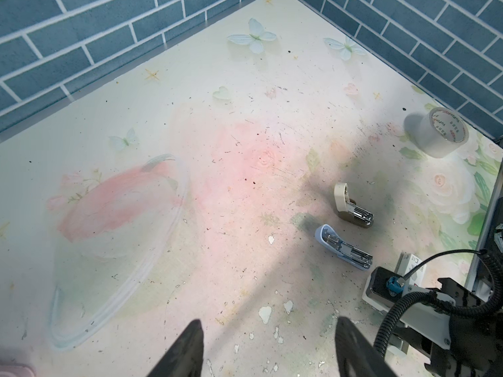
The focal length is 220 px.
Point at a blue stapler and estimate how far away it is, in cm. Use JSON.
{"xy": [341, 247], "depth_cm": 36.6}
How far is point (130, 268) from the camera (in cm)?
31.1
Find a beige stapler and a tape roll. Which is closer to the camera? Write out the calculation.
Beige stapler: at (351, 205), depth ~ 37.8 cm
Tape roll: at (436, 132), depth ~ 45.1 cm
Compare the depths: 37.8 < 45.1
Closer to the camera: beige stapler
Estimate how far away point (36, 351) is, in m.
0.262
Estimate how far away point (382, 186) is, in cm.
43.7
